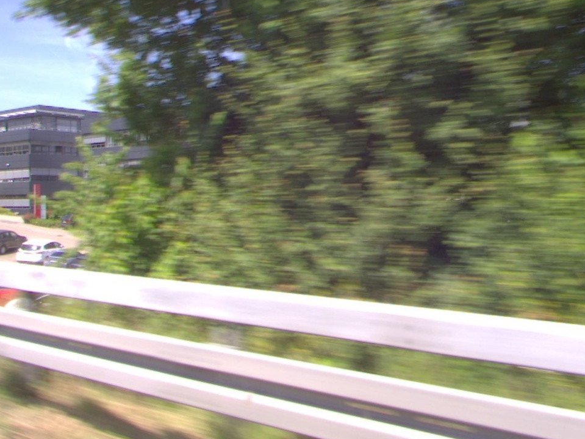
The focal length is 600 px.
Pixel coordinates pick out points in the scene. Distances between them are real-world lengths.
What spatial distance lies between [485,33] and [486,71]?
18.9 inches

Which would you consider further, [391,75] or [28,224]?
[28,224]

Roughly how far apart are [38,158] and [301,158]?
8229 cm

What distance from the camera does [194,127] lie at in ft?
30.9

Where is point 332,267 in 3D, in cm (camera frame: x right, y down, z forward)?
(39, 44, 584)

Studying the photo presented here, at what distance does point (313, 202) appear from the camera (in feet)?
21.2

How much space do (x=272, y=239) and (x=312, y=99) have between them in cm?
151

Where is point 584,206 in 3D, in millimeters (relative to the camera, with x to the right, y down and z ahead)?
(2606, -108, 5168)

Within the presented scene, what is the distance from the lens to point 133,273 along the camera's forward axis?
30.1 feet

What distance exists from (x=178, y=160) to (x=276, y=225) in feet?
13.0

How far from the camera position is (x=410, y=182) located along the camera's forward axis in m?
5.43

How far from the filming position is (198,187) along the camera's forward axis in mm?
8248

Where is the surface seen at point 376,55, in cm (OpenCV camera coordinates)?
(82, -154, 576)

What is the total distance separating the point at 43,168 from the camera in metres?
81.9

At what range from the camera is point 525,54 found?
225 inches

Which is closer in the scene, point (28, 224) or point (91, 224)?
point (91, 224)

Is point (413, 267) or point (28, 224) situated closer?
point (413, 267)

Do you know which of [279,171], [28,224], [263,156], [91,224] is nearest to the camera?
[279,171]

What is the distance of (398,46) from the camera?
5.51m

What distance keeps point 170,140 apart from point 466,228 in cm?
579

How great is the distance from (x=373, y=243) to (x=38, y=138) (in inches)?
3289

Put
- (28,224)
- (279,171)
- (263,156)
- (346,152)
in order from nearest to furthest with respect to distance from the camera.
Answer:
(346,152)
(279,171)
(263,156)
(28,224)

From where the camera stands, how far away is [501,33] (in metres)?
5.45
